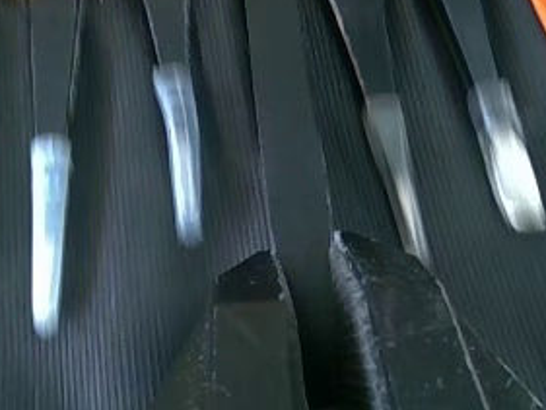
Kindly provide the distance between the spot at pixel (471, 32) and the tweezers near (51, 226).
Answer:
Looks like 7 cm.
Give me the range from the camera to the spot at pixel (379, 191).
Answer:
Around 11 cm.
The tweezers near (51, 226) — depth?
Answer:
11 cm from the camera.
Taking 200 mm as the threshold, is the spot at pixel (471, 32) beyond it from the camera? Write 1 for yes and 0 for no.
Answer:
0
